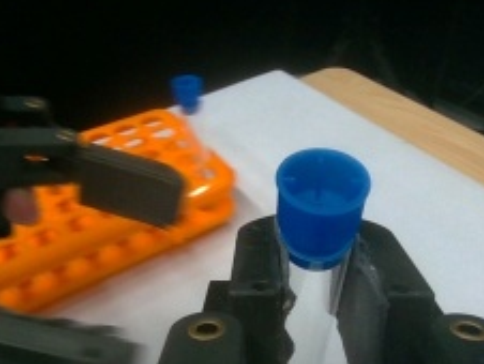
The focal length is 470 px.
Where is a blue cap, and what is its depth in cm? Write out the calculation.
Position in the image: (320, 176)
Opposite edges: (323, 148), (323, 268)
Span in pixels = 268 - 148 = 120 px
Real span ≈ 2.0 cm
Distance from the camera = focal length · real span / span in pixels = 470 · 2.0 / 120 = 7.8 cm
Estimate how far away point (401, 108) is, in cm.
52.5
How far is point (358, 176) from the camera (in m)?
0.071
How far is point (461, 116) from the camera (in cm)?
153.3
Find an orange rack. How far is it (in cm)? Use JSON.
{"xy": [31, 268], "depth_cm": 27.4}
